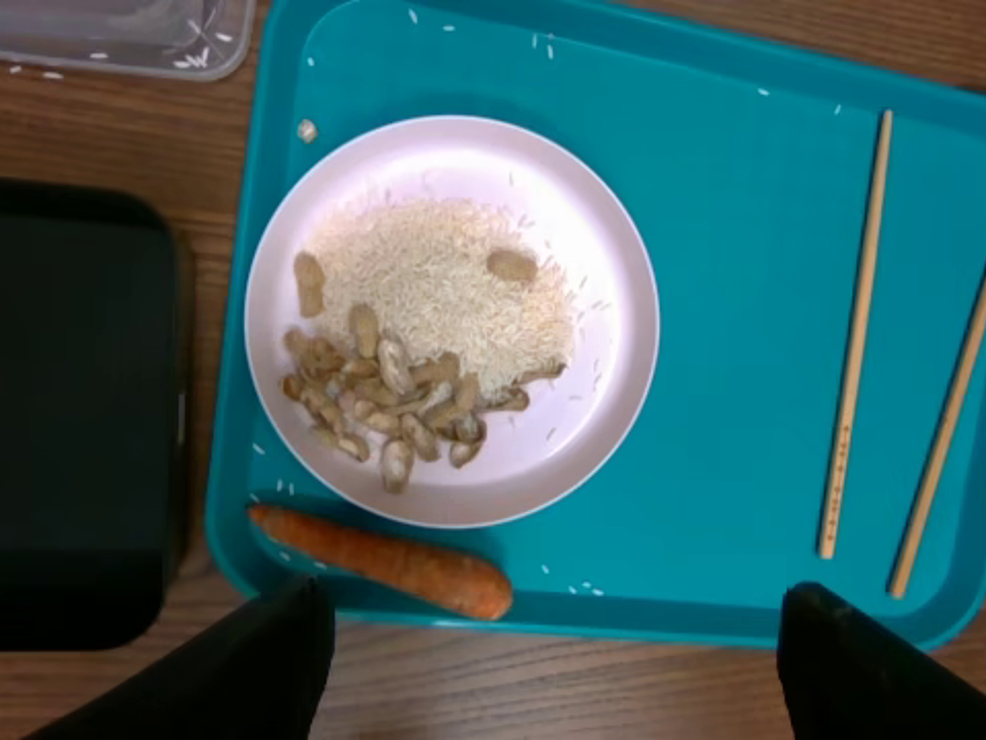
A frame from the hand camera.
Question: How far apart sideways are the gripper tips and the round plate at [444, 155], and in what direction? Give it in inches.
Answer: 2.0in to the left

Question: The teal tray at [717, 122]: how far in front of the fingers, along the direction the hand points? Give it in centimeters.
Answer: about 28.7cm

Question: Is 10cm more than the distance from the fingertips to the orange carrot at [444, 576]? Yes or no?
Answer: no

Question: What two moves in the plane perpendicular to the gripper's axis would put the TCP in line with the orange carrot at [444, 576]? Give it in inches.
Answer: 2.0in to the left and 5.7in down

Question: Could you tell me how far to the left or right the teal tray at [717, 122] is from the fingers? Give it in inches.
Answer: 3.2in to the right

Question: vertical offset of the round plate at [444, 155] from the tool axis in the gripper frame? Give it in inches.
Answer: 1.1in up

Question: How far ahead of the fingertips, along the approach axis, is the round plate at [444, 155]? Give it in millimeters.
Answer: about 246mm

